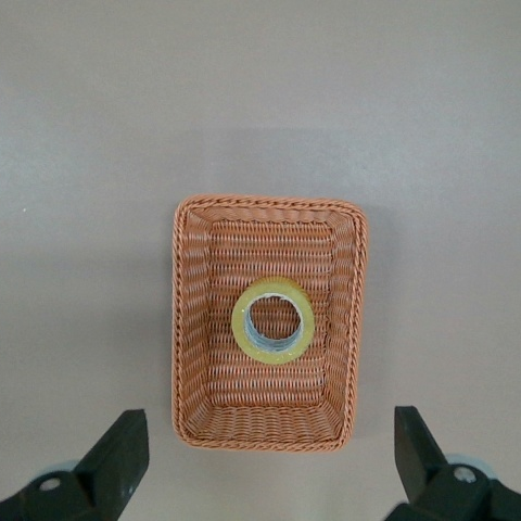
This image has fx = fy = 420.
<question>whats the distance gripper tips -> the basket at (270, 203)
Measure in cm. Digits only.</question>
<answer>39.5</answer>
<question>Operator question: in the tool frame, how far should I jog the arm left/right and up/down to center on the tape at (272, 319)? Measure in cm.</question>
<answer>left by 2.2, then down by 7.2</answer>
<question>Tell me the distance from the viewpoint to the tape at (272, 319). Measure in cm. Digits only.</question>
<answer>59.8</answer>
